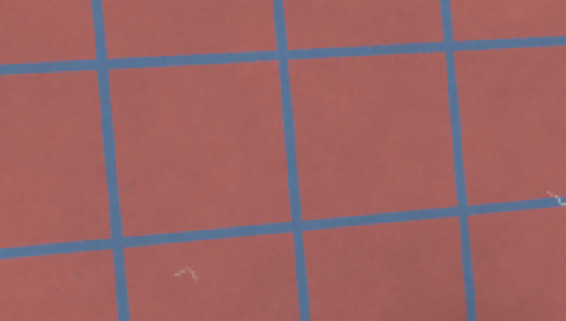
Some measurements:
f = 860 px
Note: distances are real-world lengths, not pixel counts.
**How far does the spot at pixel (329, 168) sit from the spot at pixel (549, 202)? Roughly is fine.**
3cm

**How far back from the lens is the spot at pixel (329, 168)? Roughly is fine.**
12cm

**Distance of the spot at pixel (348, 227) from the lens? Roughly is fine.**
12cm

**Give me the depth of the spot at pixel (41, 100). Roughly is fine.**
12cm

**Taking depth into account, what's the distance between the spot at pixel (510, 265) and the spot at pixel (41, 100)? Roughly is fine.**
7cm

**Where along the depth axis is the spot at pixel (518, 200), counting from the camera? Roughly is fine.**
12cm

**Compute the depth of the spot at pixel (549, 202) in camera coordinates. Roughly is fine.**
12cm

